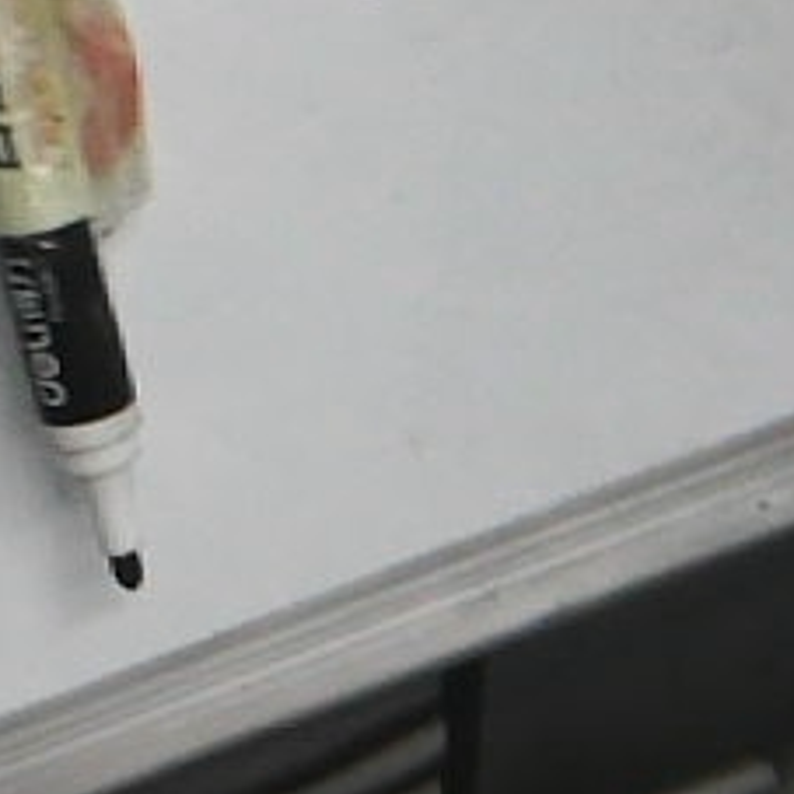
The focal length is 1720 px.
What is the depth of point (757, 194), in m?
0.281
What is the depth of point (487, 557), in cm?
29.4
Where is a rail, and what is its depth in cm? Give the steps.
Position in the image: (529, 561)
Endpoints: (193, 649), (228, 741)
Size in pixels = sqrt((228 - 193)^2 + (741 - 649)^2) = 98 px
True size ≈ 1.7 cm
Depth = focal length * true size / size in pixels = 1720 * 1.7 / 98 = 29.8 cm
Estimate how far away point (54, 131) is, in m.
0.222
